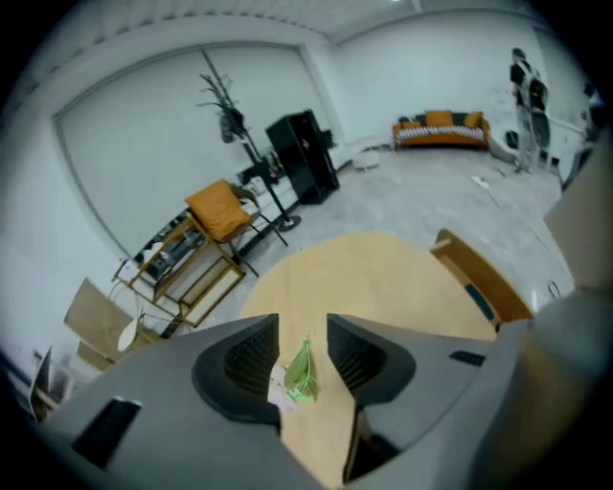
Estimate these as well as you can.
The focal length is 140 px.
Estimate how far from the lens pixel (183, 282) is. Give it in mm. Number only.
1139
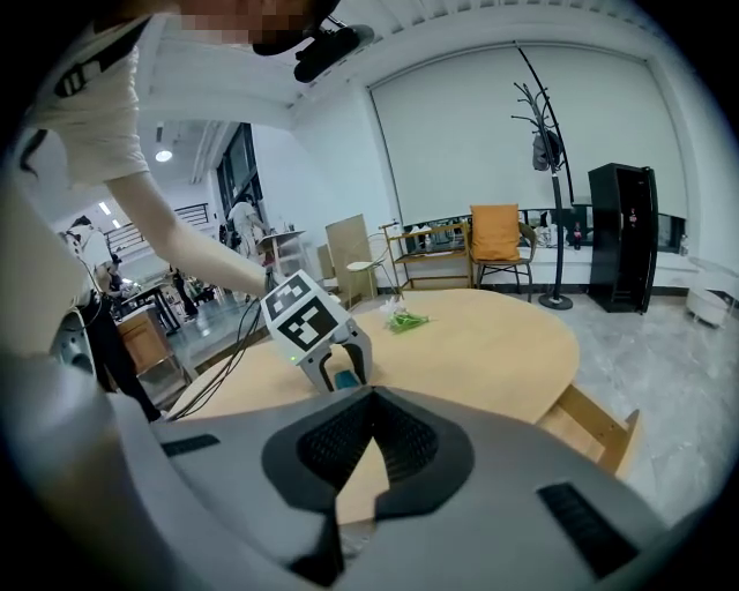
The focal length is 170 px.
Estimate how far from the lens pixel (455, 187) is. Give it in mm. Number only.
1462
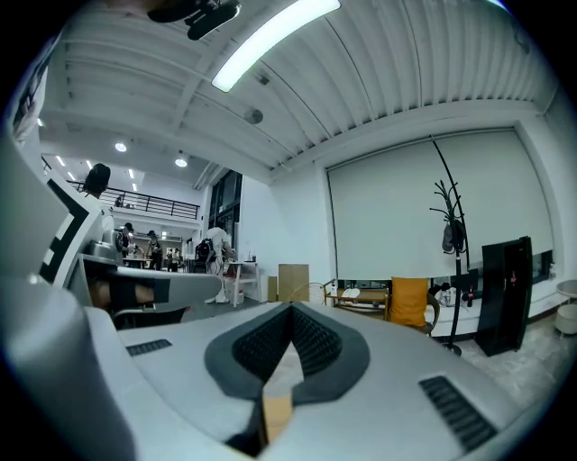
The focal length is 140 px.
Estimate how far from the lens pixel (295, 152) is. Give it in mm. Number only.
2317
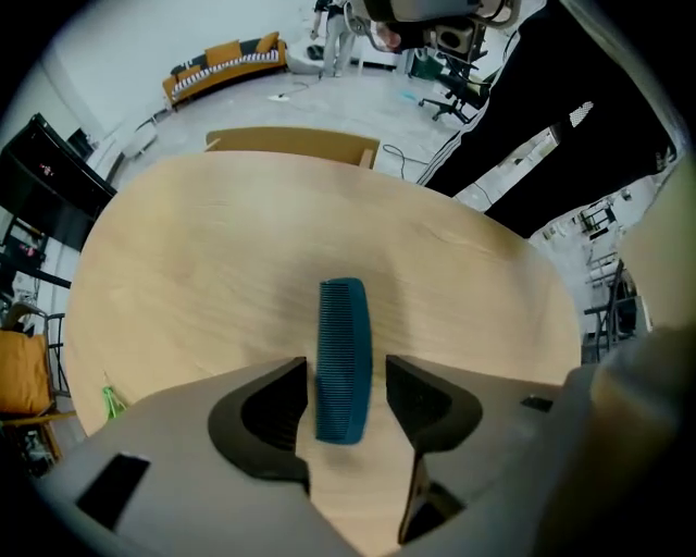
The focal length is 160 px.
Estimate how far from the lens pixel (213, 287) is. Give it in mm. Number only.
113
